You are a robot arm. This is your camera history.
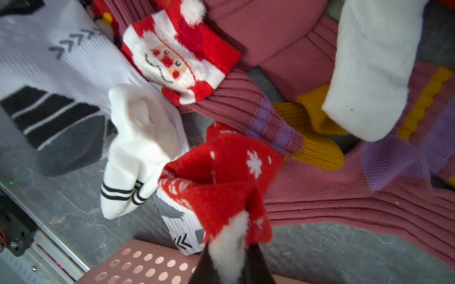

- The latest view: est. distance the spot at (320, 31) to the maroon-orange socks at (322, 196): 13.7 centimetres
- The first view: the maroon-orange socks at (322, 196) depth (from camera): 15.6 centimetres
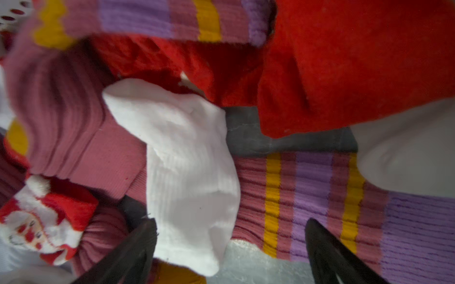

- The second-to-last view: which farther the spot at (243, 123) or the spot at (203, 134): the spot at (203, 134)
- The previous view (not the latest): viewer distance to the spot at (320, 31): 13.3 centimetres
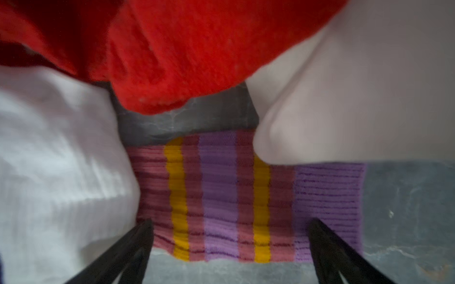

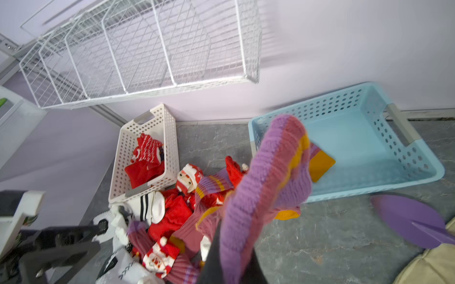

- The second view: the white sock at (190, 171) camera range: 10.6 centimetres
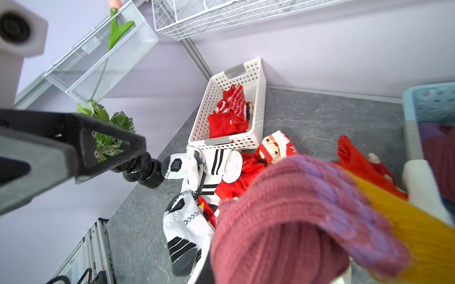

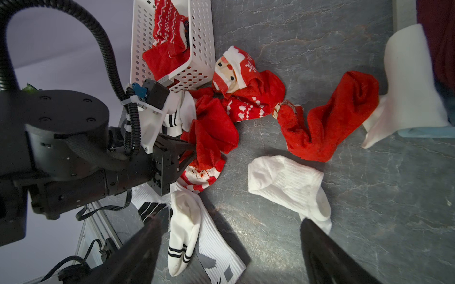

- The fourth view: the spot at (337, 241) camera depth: 32.7 centimetres
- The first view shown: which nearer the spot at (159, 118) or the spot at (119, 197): the spot at (159, 118)
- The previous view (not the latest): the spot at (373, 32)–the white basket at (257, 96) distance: 24.7 centimetres
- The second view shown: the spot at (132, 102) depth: 9.3 centimetres
